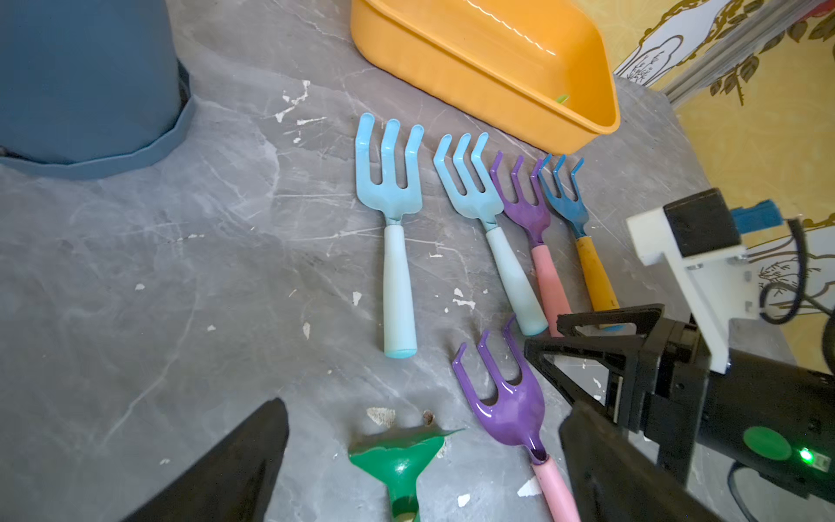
Along the line the hand is pointing, how far ahead of the fingertips does the orange-yellow storage box located at (456,76) lie? Use cm.

29.9 cm

Left of the end effector or right of it, where's the orange-yellow storage box located at (456,76)?

right

